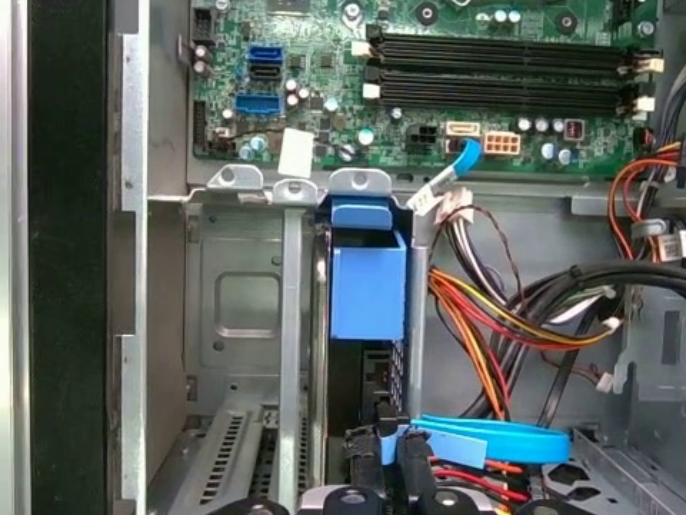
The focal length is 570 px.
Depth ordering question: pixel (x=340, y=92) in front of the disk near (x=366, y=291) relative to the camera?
No.
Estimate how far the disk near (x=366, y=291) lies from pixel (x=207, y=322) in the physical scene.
roughly 0.177 m
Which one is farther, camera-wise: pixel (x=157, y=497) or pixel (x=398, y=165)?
I think pixel (x=398, y=165).
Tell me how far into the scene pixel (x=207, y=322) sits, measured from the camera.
Around 0.315 m.
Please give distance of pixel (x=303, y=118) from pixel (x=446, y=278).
~0.111 m
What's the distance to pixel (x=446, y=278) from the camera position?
Maybe 0.269 m.
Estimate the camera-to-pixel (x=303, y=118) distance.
Somewhere near 0.294 m.
